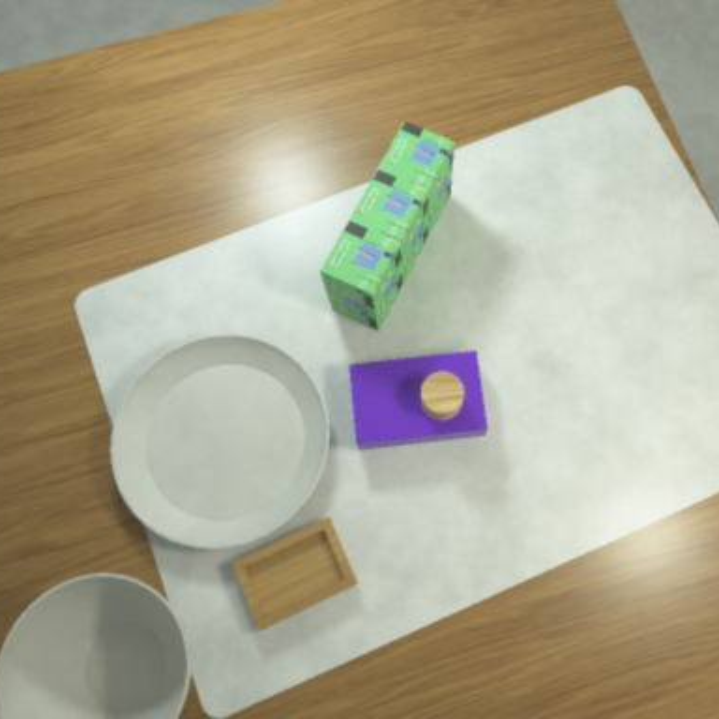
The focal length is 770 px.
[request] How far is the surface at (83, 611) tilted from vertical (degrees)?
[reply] 32
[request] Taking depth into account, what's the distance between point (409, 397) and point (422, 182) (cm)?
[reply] 19.7
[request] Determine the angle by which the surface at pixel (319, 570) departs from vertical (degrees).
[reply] 90
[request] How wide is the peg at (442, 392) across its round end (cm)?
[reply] 3.8
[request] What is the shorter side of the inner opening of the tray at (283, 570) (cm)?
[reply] 4.7
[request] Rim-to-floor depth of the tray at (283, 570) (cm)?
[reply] 0.8
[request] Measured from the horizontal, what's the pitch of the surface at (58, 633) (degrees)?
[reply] 58
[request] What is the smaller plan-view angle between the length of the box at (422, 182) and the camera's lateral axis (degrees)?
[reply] 63
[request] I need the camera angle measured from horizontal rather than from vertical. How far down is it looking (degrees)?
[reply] 72
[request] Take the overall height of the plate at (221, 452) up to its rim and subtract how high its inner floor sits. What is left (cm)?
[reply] 1.8
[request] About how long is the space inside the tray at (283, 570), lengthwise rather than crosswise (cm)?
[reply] 7.7
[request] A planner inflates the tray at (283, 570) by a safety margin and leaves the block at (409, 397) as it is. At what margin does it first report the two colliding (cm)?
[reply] 6.8
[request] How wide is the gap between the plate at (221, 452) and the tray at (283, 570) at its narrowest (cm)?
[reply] 1.0
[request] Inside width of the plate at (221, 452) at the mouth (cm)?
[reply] 19.7
